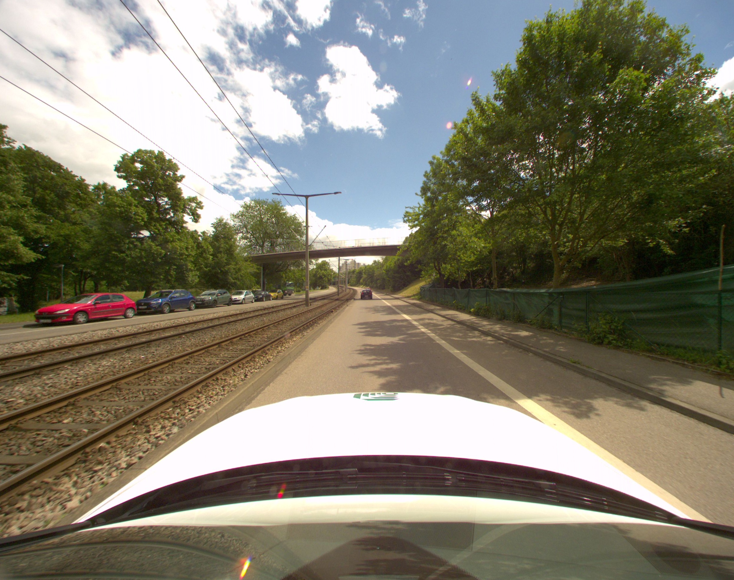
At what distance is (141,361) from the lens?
6.23 m

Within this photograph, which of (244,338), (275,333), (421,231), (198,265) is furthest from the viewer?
(198,265)

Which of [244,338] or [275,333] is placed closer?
[244,338]

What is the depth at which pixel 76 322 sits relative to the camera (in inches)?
493

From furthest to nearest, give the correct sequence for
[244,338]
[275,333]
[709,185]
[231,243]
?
[231,243] > [275,333] > [244,338] > [709,185]

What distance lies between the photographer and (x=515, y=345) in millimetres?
7315

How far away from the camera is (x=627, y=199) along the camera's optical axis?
817 cm

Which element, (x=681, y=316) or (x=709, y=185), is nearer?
(x=681, y=316)

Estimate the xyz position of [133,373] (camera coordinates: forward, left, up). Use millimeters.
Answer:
(5068, 4402, -1546)

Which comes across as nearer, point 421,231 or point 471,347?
point 471,347

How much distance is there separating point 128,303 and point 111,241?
24.6ft

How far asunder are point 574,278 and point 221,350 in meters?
29.6

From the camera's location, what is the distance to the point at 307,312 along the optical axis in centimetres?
1969

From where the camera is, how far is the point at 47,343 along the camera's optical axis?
25.0 ft

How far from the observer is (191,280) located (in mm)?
25136

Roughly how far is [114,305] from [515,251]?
31607mm

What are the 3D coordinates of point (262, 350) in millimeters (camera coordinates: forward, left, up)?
(7407, 2961, -1658)

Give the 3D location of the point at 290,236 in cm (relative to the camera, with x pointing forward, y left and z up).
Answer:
(4940, 1473, 912)

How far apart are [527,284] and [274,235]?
38716 millimetres

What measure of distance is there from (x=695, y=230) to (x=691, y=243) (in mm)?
785

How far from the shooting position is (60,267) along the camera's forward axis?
20.8 metres

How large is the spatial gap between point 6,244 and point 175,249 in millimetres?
8964

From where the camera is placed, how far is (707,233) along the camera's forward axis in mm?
17390
